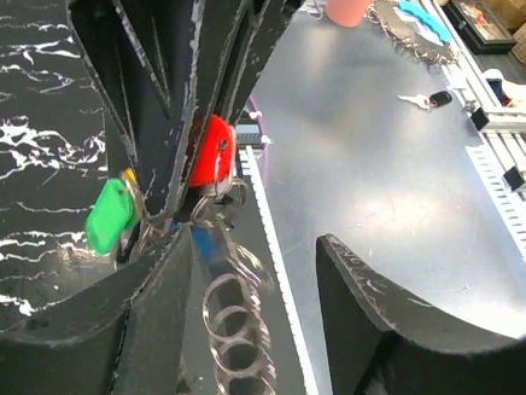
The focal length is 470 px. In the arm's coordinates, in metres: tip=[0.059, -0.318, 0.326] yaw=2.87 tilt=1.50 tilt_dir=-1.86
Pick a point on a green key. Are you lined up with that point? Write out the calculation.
Green key: at (114, 214)
Where the gripper would land if lowered straight down: (248, 259)
Error right in the image ≈ -0.046 m
Error up in the image ≈ 0.016 m
Image right, in the arm's axes = (cos(yaw), sin(yaw)) = (cos(2.87), sin(2.87)) = (-0.963, 0.268)
Image up, in the arm's axes = (-sin(yaw), cos(yaw)) = (-0.268, -0.963)
Move = error right × image right + error up × image up = -0.046 × (-0.963, 0.268) + 0.016 × (-0.268, -0.963) = (0.040, -0.028) m
New position = tip + move = (0.059, -0.318) + (0.040, -0.028) = (0.099, -0.346) m
Length of the move = √(0.040² + (-0.028)²) = 0.049 m
Lined up (within 0.02 m)? 0.049 ≥ 0.02, so no
